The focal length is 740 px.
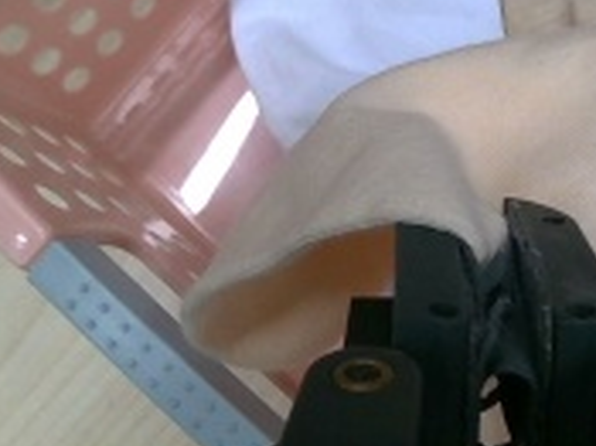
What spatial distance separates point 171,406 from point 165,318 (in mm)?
20

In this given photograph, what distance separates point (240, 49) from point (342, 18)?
0.03m

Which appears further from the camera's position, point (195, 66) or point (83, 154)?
point (195, 66)

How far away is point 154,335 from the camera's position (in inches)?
6.15

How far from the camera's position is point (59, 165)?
20.4 centimetres

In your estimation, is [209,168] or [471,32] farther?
[209,168]

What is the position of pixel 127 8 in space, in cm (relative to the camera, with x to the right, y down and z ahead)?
(-4.9, -6.3, 22.8)

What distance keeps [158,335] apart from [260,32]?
0.358 ft

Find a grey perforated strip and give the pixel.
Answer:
(141, 342)

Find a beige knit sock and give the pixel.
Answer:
(512, 137)

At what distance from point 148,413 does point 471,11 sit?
159 mm

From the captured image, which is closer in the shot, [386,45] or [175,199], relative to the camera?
[386,45]

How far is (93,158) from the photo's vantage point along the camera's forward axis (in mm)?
231

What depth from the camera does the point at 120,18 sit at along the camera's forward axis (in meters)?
0.23

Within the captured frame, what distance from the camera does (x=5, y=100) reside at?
0.21m

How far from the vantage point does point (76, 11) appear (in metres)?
0.21

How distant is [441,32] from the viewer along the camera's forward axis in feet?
0.70

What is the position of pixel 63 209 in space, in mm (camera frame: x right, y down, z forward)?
(-52, -3, 179)

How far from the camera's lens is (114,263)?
0.17m
